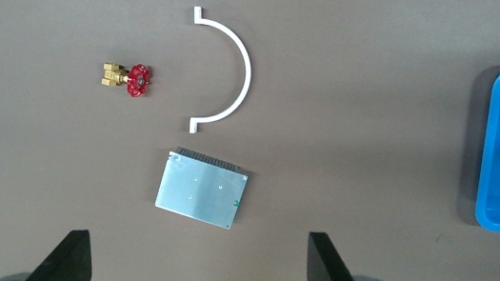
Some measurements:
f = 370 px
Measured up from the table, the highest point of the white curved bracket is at 0.024 metres.
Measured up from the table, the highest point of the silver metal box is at 0.037 metres.
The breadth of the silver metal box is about 0.127 metres.
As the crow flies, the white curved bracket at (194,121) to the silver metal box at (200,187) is 0.106 metres.
